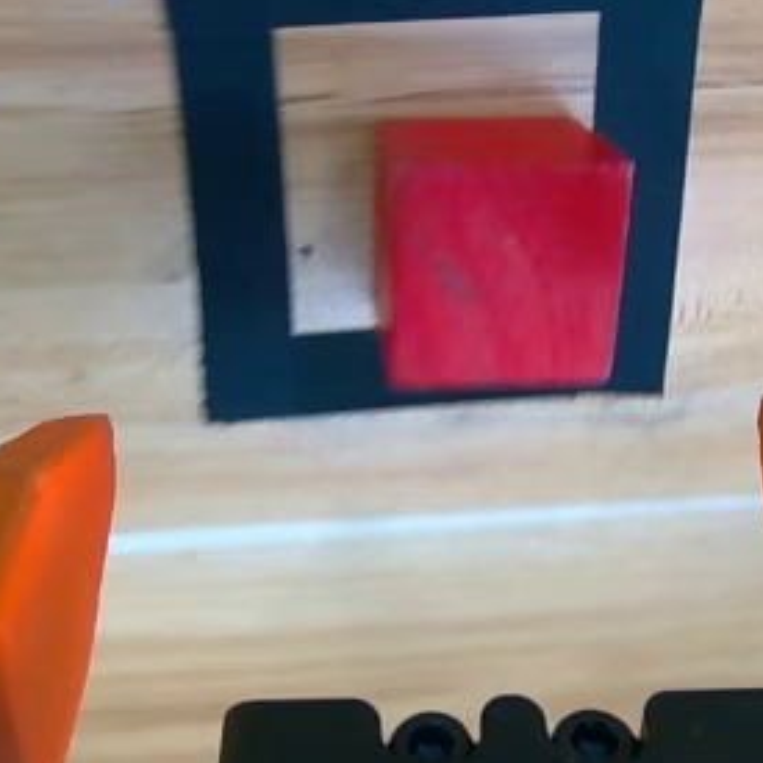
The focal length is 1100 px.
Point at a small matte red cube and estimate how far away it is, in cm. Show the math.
Position in the image: (500, 223)
Edges: (381, 255), (622, 255)
Size in pixels = 622 − 381 = 241 px
True size ≈ 4.1 cm
Depth = focal length × true size ÷ size in pixels = 1100 × 4.1 ÷ 241 = 18.7 cm
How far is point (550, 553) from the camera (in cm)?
26.1
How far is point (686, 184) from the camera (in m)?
0.225
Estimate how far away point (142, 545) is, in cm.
25.2
